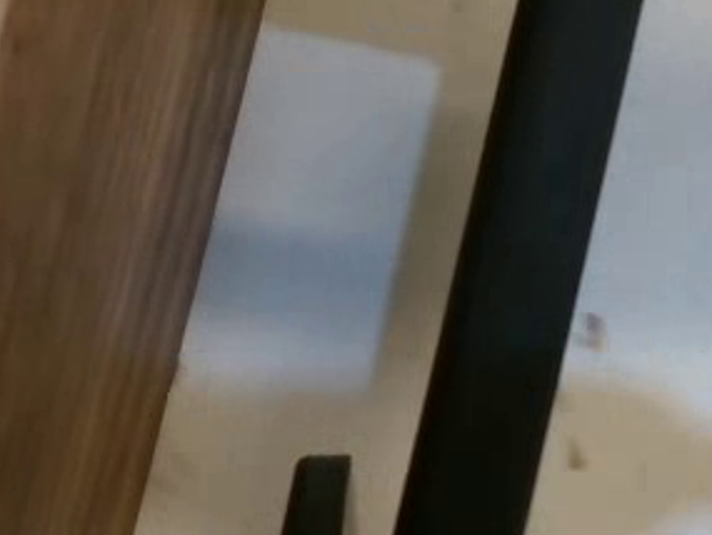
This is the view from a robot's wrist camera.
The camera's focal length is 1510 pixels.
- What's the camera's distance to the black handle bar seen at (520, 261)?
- 16.3 centimetres
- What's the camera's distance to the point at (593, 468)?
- 24.4 centimetres
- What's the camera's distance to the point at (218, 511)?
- 24.9 centimetres
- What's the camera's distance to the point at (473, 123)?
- 25.2 centimetres
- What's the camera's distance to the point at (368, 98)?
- 25.4 centimetres
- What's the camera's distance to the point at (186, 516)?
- 24.9 centimetres
